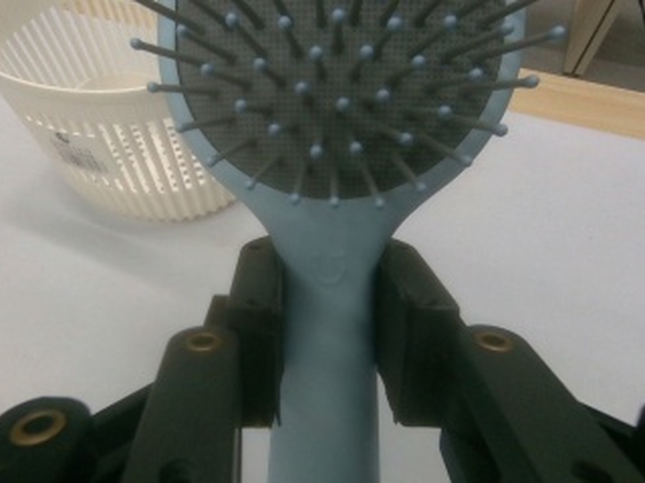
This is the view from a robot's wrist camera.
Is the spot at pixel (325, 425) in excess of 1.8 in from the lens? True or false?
True

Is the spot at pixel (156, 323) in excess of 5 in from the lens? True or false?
True

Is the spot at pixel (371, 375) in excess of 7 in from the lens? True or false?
False

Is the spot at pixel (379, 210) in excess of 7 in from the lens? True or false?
False

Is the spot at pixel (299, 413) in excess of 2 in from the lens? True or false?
True

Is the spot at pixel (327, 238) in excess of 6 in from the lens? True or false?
False

